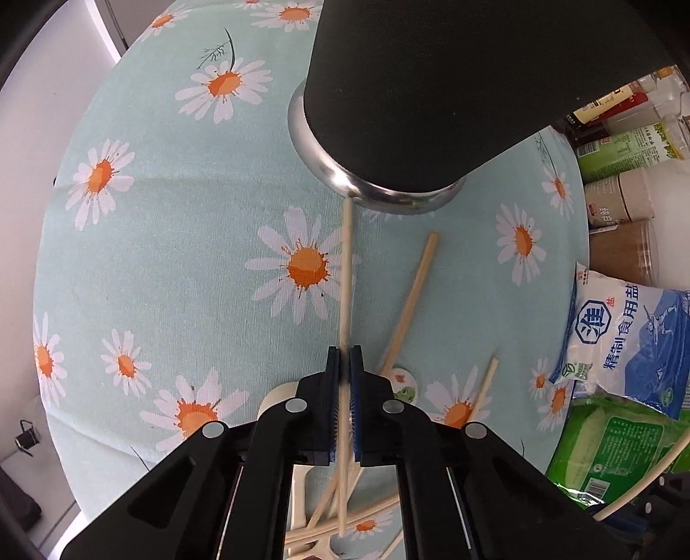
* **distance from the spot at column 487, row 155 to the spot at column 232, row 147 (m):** 0.13
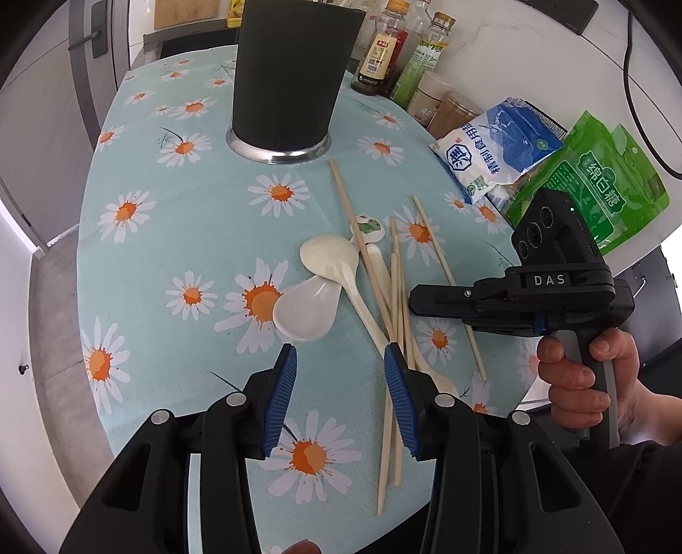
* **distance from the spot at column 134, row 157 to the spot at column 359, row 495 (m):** 0.38
